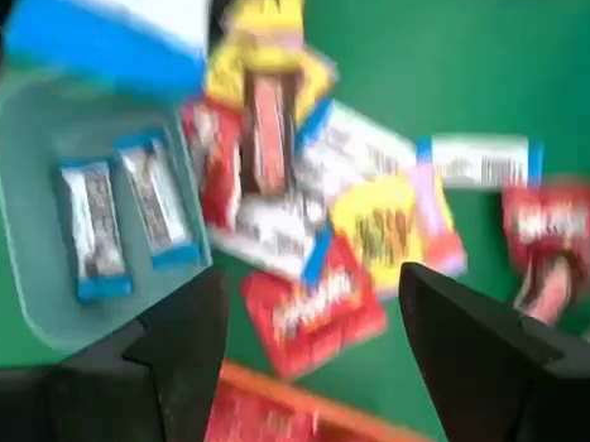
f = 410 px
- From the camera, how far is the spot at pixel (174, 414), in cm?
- 6.6 cm
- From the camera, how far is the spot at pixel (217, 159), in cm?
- 27.9 cm
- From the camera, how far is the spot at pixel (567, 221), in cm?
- 29.4 cm
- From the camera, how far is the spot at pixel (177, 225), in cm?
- 26.8 cm
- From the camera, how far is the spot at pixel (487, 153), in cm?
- 30.2 cm
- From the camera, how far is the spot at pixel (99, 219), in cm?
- 25.9 cm
